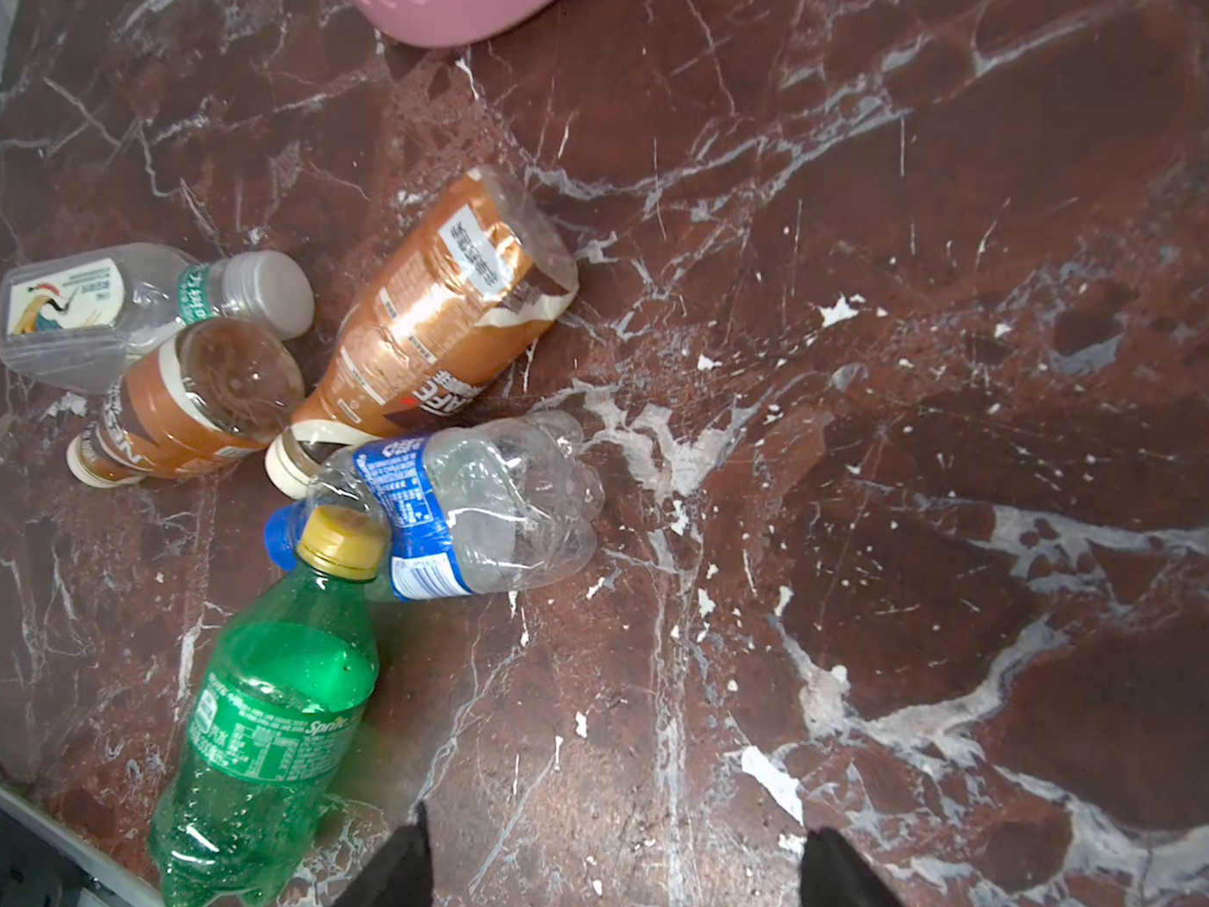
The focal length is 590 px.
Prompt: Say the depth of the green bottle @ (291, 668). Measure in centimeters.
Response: 22.1 centimeters

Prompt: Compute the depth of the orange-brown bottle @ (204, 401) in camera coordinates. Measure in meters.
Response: 0.255 meters

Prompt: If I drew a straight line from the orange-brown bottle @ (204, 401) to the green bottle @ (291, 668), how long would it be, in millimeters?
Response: 121 millimeters

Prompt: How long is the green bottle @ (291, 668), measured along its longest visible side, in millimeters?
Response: 155 millimeters

